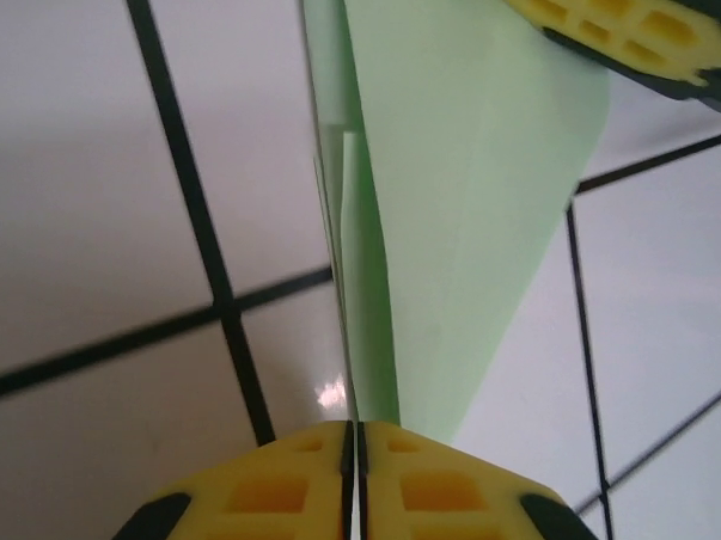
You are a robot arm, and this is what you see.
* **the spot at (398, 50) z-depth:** 10.4cm
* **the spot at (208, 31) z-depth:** 8.4cm
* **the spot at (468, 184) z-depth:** 11.7cm
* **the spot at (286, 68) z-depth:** 9.2cm
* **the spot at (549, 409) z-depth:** 13.9cm
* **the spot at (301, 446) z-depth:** 7.9cm
